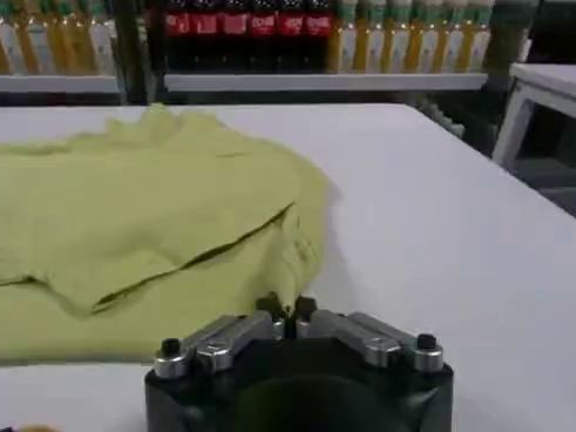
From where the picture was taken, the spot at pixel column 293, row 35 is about one hundred one centimetres away.
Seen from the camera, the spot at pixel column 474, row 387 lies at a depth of nineteen centimetres.
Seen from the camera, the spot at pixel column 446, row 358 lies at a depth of twenty centimetres.
